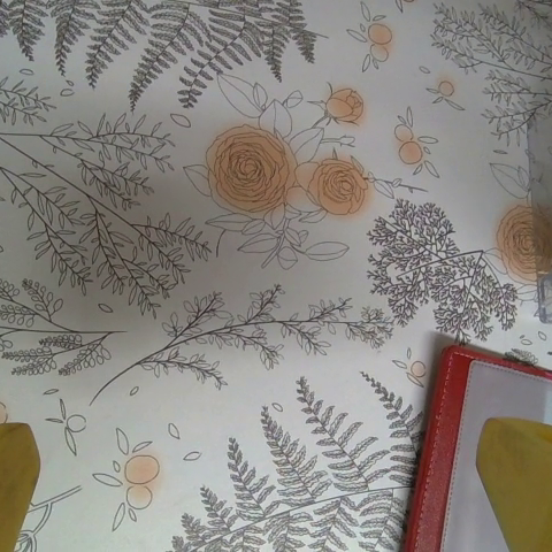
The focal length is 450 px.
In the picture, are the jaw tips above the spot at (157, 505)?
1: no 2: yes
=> 2
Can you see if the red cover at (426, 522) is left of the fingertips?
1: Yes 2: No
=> 2
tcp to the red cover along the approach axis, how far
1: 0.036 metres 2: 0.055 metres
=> 2
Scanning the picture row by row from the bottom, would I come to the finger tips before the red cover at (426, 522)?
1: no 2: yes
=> 1
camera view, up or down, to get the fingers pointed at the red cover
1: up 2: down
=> 2
